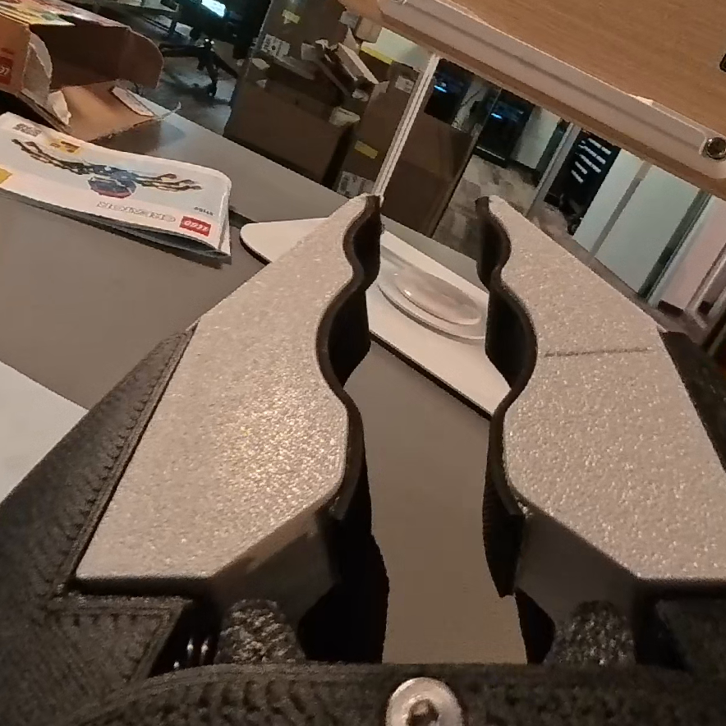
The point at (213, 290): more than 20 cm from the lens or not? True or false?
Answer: true
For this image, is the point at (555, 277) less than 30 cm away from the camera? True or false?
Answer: true
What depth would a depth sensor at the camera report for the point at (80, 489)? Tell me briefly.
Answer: The depth of the point at (80, 489) is 8 cm.
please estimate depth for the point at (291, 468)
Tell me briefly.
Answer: The point at (291, 468) sits 8 cm from the camera.
